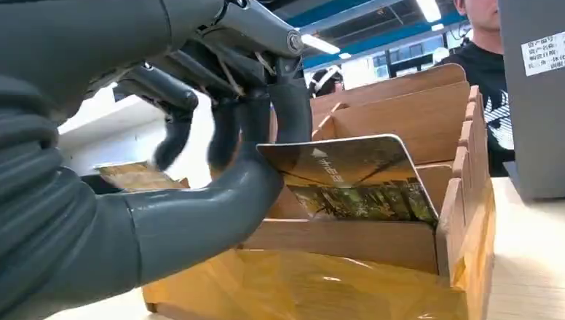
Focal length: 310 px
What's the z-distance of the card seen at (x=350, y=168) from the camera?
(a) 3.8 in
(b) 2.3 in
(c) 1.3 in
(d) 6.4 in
(a)
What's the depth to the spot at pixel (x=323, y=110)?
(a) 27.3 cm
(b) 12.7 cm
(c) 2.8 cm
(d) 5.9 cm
(a)
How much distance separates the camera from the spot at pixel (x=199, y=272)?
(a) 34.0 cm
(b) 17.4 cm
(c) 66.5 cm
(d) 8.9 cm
(b)
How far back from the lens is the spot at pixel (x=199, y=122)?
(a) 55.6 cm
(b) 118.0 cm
(a)
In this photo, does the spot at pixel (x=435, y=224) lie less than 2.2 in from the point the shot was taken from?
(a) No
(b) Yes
(a)
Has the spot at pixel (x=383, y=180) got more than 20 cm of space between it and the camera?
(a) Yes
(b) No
(b)
